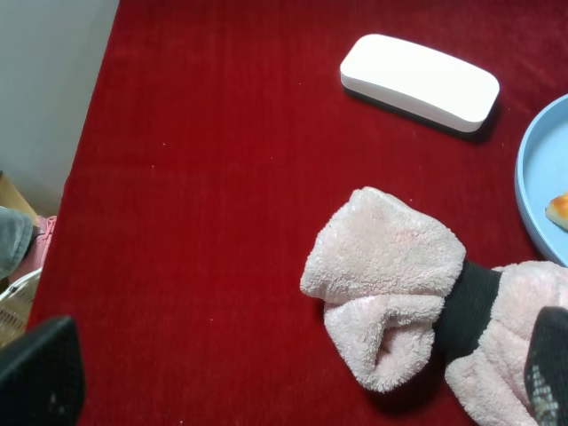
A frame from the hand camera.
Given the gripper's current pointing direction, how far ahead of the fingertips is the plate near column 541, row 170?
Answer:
Counting only the direction the gripper points, the plate near column 541, row 170 is ahead of the jaw tips by 0.337 m.
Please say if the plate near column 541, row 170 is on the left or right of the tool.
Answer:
In the photo, the plate near column 541, row 170 is found to the right of the gripper.
